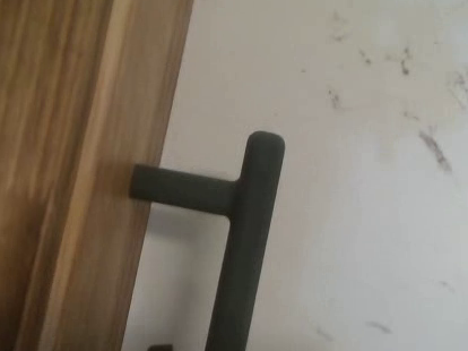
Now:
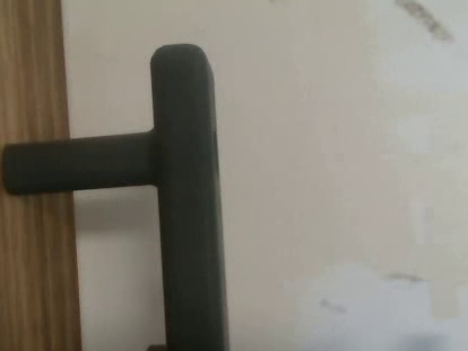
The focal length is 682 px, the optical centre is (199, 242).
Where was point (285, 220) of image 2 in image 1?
[306, 266]
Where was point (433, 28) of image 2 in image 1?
[440, 161]
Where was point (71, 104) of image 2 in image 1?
[171, 143]
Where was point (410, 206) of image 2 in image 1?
[396, 279]
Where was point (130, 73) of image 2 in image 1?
[221, 132]
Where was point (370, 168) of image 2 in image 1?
[374, 245]
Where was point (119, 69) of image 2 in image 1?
[213, 128]
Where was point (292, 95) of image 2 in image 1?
[332, 180]
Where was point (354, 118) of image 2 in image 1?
[372, 207]
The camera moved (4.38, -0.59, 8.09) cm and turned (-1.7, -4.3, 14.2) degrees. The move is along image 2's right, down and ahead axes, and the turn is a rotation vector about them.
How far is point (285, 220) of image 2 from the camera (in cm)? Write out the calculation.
In image 1: (306, 266)
Lens distortion: small
Corrected for the turn = (306, 266) rotated by (1.7, 4.3, -14.2) degrees = (359, 212)
Parallax in x = 359 − 285 = 74 px
Pixels from centre = 359 − 199 = 160 px
Depth = (focal length × move right − pixels from centre × move ahead) / parallax = (682 × 4.38 − 160 × 8.09) / 74 = (2987.16 − 1294.4) / 74 = 1692.76 / 74 = 22.9 cm
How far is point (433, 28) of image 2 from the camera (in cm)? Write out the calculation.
In image 1: (440, 161)
Lens distortion: small
Corrected for the turn = (440, 161) rotated by (1.7, 4.3, -14.2) degrees = (469, 73)
Parallax in y = 73 − 28 = 45 px
Pixels from centre = 73 − 242 = -169 px
Depth = (focal length × move down − pixels from centre × move ahead) / parallax = (682 × (-0.59) − (-169) × 8.09) / 45 = (-402.38 − (-1367.21)) / 45 = 964.83 / 45 = 21.4 cm
